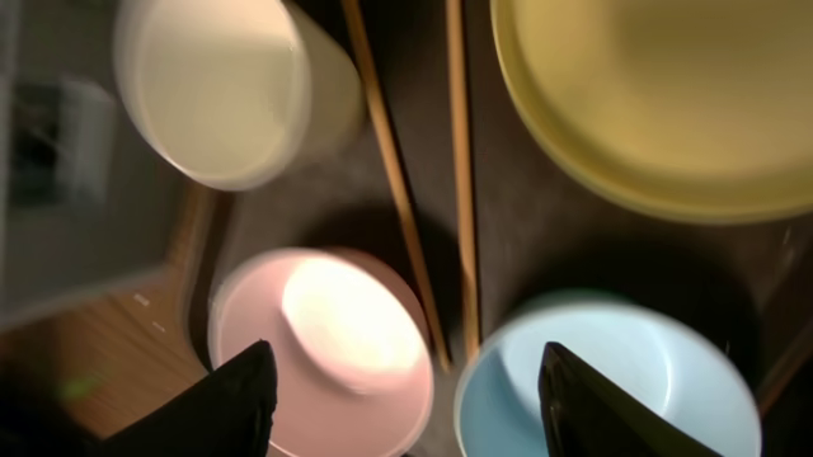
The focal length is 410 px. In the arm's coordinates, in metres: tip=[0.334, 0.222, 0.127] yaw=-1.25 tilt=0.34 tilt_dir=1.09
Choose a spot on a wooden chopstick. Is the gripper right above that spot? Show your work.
Wooden chopstick: at (376, 105)
Where the gripper would land: (462, 249)
Gap right in the image ≈ -0.046 m
Gap up in the image ≈ 0.073 m
Image right, in the arm's axes = (cos(yaw), sin(yaw)) = (cos(-1.25), sin(-1.25)) = (0.315, -0.949)
Image up, in the arm's axes = (-sin(yaw), cos(yaw)) = (0.949, 0.315)
Move = gap right · image right + gap up · image up = -0.046 · (0.315, -0.949) + 0.073 · (0.949, 0.315) = (0.055, 0.067) m
Target = tip + move = (0.334, 0.222) + (0.055, 0.067) = (0.389, 0.289) m
Length of the move = √(0.055² + 0.067²) = 0.087 m
Lined up (within 0.02 m)? 0.087 ≥ 0.02, so no
